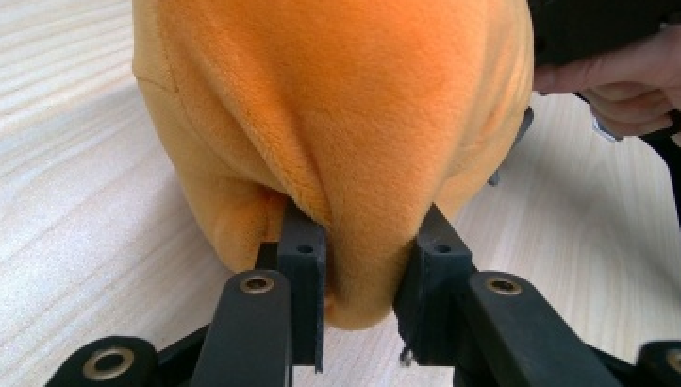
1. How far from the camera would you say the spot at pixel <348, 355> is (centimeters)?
13.6 centimeters
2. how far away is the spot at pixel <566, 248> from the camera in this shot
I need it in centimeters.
22.4 centimeters
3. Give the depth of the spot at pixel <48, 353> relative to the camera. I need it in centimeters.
10.3 centimeters
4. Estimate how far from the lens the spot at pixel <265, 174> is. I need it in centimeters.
8.5 centimeters
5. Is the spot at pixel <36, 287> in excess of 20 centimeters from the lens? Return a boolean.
False
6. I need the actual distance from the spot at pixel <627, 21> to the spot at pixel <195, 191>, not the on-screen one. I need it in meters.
0.166 meters
